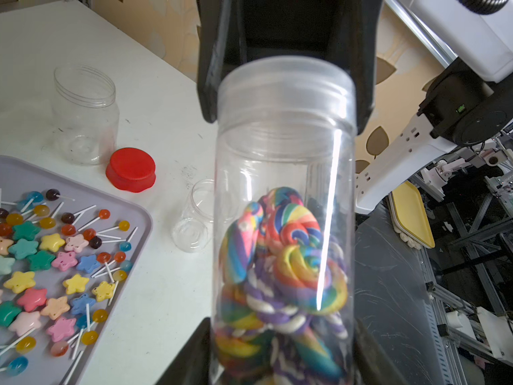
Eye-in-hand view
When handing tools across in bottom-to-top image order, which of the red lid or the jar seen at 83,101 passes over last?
the jar
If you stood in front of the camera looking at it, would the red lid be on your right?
yes
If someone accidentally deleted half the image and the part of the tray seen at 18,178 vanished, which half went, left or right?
left
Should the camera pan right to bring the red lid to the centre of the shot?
no
